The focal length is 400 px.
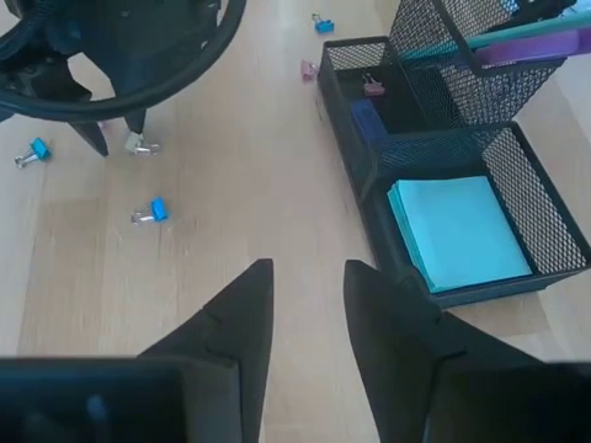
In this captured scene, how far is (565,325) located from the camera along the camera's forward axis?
0.260 metres

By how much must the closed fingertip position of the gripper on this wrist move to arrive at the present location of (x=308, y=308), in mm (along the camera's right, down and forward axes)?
(4, 35, 138)

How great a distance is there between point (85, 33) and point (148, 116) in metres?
0.124

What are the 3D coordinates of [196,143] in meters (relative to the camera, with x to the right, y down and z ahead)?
(-0.074, -0.058, 0.293)

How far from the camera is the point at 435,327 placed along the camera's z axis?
7.1cm

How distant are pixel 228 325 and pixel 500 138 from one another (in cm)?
27.0

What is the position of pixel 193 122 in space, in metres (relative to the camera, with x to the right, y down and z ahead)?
(-0.078, -0.076, 0.302)

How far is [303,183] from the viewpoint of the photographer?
287 mm

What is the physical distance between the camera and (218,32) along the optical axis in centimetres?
17.7

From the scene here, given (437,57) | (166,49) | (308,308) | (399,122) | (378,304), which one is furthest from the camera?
(399,122)

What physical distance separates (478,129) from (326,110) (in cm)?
11.1

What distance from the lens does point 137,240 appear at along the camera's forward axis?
255 mm

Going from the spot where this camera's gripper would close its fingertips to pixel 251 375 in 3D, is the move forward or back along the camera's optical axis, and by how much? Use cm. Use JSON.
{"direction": "back", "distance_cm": 3.2}

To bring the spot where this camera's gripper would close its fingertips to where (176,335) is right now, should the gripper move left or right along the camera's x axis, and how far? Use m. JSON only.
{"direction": "left", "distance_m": 0.024}

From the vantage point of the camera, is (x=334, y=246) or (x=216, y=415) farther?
(x=334, y=246)

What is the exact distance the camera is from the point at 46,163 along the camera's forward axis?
27.3cm

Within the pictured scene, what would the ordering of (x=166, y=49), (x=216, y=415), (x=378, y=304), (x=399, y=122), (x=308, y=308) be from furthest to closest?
(x=399, y=122) → (x=308, y=308) → (x=166, y=49) → (x=378, y=304) → (x=216, y=415)

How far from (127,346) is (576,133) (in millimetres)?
372

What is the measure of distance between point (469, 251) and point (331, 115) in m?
0.139

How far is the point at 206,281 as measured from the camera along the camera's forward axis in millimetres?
248

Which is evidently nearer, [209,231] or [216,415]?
[216,415]

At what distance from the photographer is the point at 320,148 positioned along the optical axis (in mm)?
303

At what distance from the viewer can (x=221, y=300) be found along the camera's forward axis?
0.078 meters

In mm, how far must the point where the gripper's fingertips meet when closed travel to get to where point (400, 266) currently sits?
155

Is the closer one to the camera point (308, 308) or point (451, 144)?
point (308, 308)

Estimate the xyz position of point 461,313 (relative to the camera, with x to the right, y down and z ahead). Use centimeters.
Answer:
(10.4, 5.8, 25.7)

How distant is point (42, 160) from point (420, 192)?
267mm
